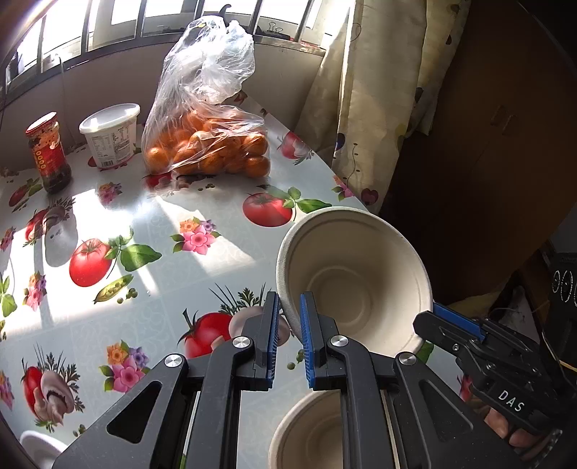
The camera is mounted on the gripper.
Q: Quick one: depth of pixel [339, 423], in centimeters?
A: 15.1
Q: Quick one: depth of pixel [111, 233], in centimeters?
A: 21.3
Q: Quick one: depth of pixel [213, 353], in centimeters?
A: 7.2
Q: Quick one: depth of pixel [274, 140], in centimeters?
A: 39.8
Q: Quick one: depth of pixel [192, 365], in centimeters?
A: 6.9
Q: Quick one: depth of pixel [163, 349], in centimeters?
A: 16.1
